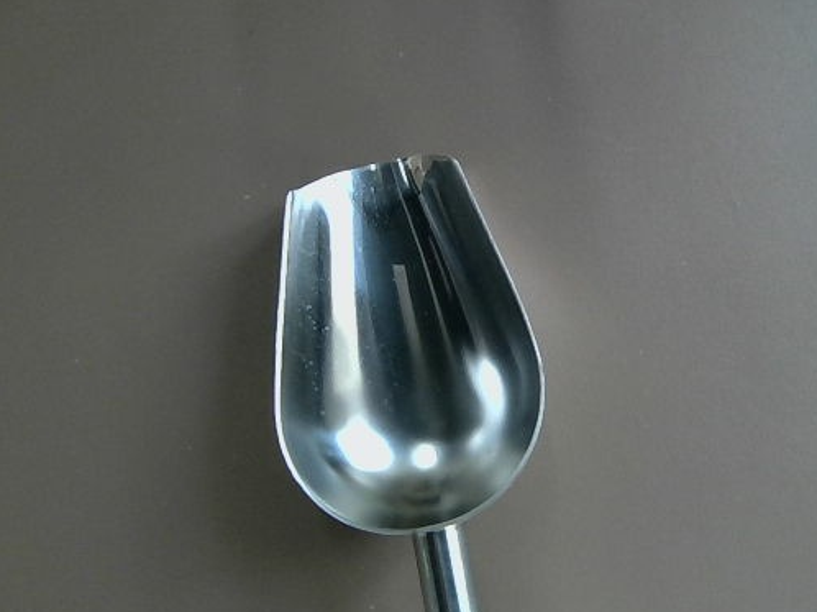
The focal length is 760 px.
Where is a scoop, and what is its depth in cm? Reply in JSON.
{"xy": [409, 371], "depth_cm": 29.3}
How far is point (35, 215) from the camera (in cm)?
32.7
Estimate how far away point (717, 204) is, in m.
0.310
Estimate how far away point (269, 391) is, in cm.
31.5
